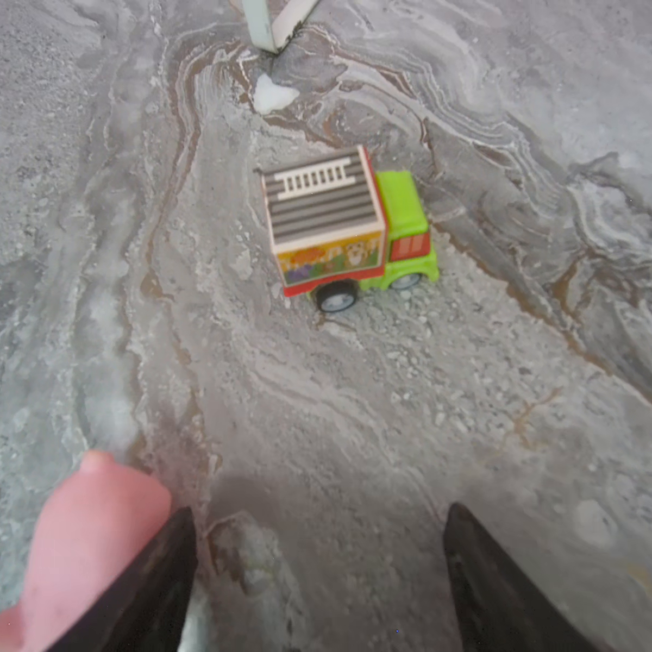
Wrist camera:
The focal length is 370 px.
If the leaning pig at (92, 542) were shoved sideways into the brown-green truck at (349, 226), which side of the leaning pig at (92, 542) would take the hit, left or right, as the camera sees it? right
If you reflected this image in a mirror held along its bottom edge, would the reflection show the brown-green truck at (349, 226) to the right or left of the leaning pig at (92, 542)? right
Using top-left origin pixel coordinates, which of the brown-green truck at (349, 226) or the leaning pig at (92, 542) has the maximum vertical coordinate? the leaning pig
